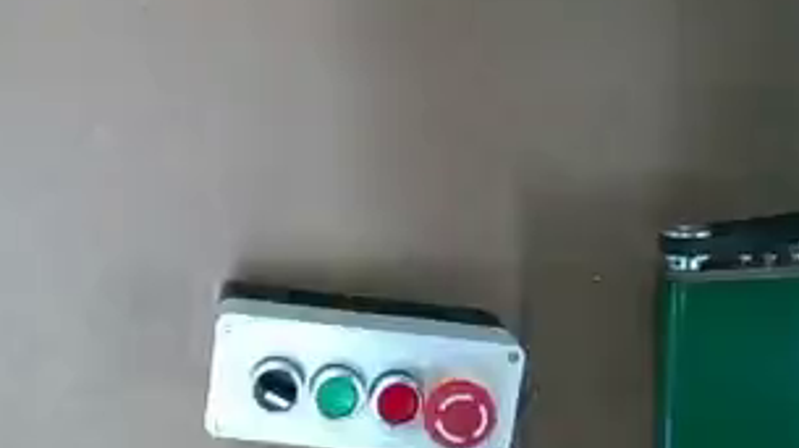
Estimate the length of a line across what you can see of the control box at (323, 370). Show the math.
Real span ≈ 17.1 cm
Edge pixels: (214, 358), (524, 394)
Apparent span = √((524 - 214)² + (394 - 358)²) = 312 px
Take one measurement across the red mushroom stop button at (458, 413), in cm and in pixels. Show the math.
Real span ≈ 3.8 cm
Edge pixels: (425, 413), (496, 413)
Apparent span = 496 - 425 = 71 px
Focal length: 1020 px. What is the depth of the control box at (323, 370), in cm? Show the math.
Distance = focal length · real span / apparent span = 1020 · 17.1 / 312 = 55.9 cm
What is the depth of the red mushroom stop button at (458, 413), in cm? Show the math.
Distance = focal length · real span / apparent span = 1020 · 3.8 / 71 = 54.6 cm
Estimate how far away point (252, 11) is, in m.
0.591
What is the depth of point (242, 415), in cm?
55.7
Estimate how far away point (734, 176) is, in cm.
60.9
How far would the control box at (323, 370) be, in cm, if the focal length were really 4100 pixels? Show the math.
Distance = focal length · real span / apparent span = 4100 · 17.1 / 312 = 224.7 cm
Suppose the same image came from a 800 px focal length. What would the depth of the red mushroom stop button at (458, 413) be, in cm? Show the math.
Distance = focal length · real span / apparent span = 800 · 3.8 / 71 = 42.8 cm
